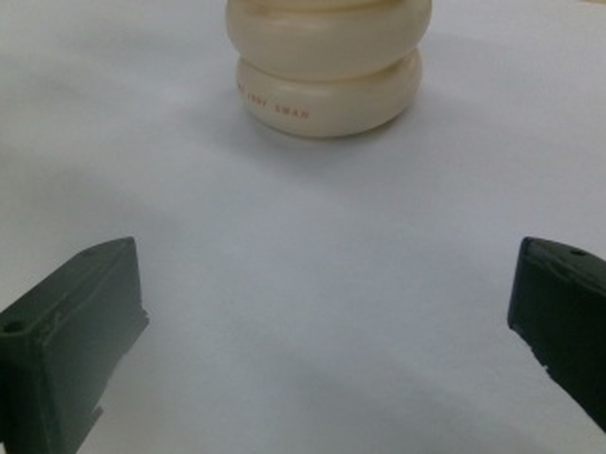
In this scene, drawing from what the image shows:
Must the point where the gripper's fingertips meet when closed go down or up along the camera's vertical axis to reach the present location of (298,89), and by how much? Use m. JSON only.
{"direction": "up", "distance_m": 0.071}

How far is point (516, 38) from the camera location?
0.285 m

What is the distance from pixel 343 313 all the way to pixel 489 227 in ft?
0.239

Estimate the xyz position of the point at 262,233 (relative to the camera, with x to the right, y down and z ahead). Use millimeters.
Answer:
(-18, 3, 175)

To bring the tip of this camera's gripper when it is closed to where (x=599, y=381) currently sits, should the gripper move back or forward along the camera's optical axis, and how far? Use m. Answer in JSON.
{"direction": "back", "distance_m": 0.041}

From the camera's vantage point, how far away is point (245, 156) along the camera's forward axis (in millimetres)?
213

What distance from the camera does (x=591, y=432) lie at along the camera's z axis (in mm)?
118

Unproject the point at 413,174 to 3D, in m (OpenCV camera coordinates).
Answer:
(0.052, -0.025, 0.196)

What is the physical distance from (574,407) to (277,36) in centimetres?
17.2

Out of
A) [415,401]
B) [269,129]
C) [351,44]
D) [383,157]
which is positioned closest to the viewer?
[415,401]

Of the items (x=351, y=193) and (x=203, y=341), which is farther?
(x=351, y=193)

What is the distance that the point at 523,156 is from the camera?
201 mm

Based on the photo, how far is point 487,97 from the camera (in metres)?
0.238

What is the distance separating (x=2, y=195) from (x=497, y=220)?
23.6 centimetres

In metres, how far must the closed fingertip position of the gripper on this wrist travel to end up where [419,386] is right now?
0.055

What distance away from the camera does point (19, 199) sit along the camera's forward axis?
0.655ft

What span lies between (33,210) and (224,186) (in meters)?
0.093

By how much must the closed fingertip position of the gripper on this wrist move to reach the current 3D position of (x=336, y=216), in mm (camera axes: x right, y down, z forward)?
(10, -11, 67)

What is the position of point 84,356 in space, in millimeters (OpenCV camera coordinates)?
(-36, 21, 66)

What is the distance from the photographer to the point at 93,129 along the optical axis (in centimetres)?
23.9

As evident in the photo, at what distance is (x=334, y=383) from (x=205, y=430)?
42mm

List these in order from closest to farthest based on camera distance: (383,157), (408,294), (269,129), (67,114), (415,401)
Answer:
(415,401), (408,294), (383,157), (269,129), (67,114)

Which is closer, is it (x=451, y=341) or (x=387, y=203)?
(x=451, y=341)

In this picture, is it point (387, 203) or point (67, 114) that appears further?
point (67, 114)

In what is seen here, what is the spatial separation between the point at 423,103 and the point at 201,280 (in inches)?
6.36

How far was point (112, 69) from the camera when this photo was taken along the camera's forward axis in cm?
29.2

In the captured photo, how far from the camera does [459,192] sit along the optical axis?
0.186 metres
